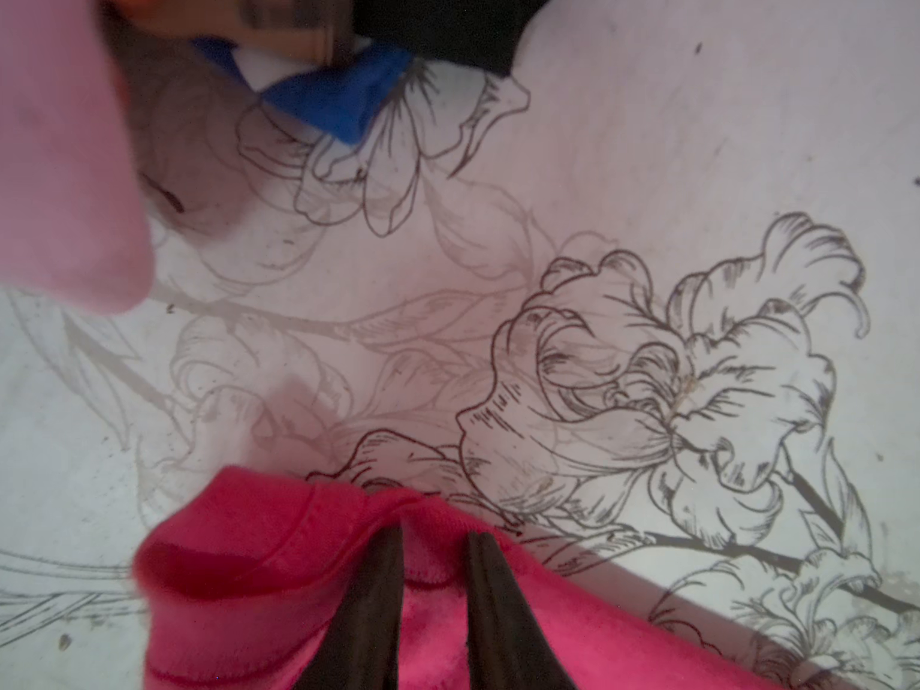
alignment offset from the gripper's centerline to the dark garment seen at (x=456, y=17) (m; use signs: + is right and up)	[0.003, 0.100]
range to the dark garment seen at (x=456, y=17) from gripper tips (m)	0.103
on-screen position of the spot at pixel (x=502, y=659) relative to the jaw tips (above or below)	below
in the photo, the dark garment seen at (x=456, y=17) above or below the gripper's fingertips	above
